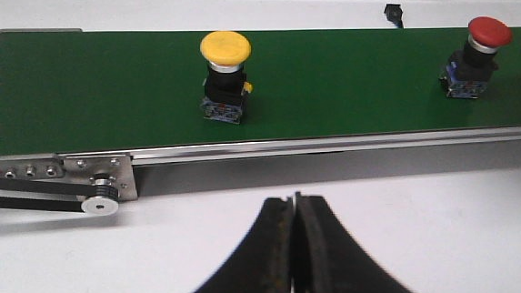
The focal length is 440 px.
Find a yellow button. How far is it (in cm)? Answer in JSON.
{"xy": [225, 48], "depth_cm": 33.8}
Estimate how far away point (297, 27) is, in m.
0.59
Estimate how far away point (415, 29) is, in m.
0.50
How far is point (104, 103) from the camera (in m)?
0.38
